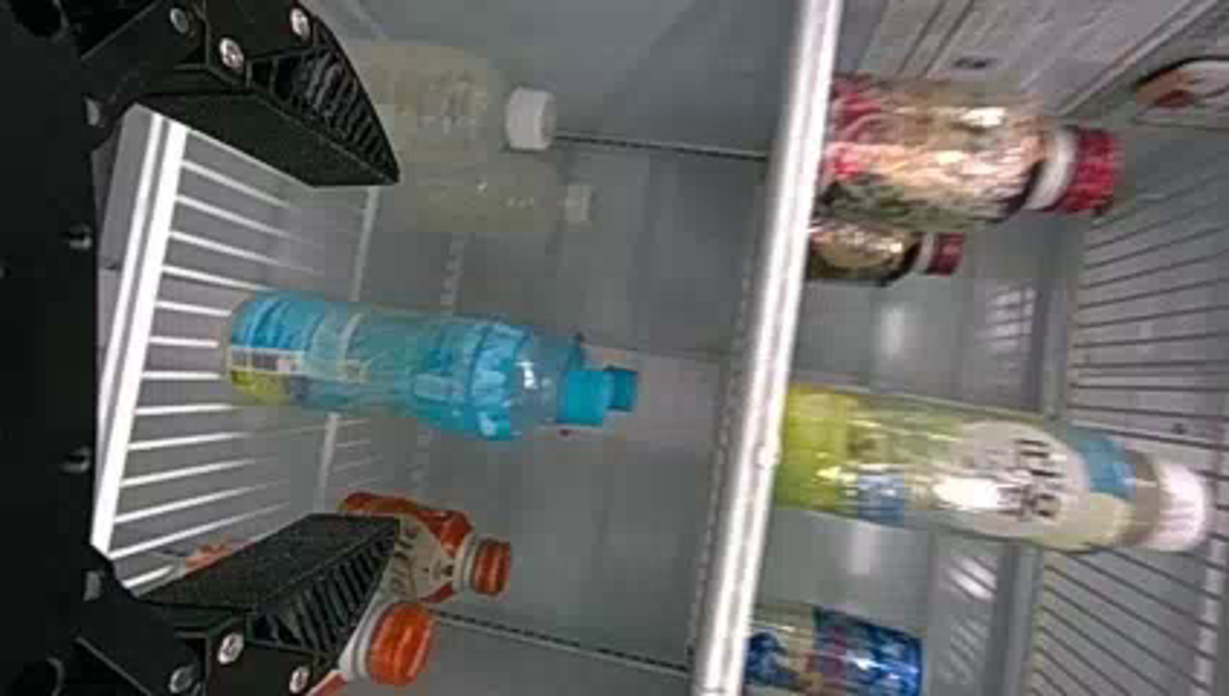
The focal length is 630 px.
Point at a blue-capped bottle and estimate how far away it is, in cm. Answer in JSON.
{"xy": [488, 378], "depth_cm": 31.4}
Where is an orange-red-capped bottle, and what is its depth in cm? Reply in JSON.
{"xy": [450, 561], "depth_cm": 44.2}
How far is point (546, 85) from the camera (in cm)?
48.5
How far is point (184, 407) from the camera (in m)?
0.322
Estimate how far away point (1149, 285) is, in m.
0.456
